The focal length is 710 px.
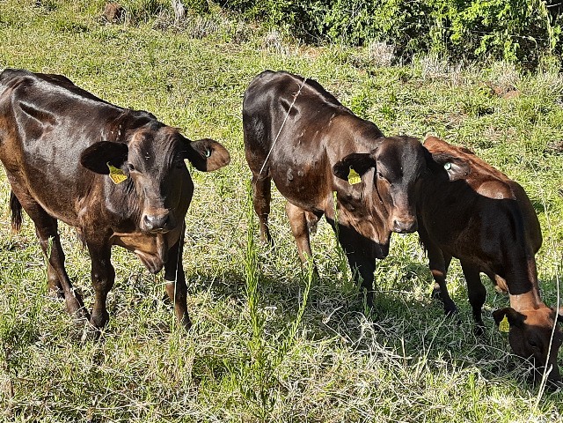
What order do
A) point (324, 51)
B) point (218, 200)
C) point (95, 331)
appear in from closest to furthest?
point (95, 331) < point (218, 200) < point (324, 51)

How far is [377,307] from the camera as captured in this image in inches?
222

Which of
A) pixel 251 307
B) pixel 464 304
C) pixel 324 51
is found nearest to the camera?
pixel 251 307

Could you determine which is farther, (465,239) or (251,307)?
(465,239)

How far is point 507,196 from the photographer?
5457mm

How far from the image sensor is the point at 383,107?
10859 millimetres

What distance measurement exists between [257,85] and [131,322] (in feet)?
10.1

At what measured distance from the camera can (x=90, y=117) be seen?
16.7 ft

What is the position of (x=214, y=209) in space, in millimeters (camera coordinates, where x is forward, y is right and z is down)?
(7453, -708, -23)

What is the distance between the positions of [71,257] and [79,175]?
153cm

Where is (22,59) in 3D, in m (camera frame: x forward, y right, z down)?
(13.43, -4.91, -2.88)

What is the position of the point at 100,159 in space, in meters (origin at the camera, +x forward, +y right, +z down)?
(4.53, -1.16, -0.33)

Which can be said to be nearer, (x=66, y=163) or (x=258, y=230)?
(x=66, y=163)

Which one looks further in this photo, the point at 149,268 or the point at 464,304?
the point at 464,304

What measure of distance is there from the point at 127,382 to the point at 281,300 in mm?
1604

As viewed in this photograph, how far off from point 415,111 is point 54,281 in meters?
6.85

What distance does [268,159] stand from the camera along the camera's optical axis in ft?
22.5

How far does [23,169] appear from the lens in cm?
539

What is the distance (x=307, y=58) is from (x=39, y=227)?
9278 mm

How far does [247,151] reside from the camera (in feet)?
23.9

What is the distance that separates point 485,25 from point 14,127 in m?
11.7

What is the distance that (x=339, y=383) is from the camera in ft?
14.3

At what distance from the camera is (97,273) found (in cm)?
493
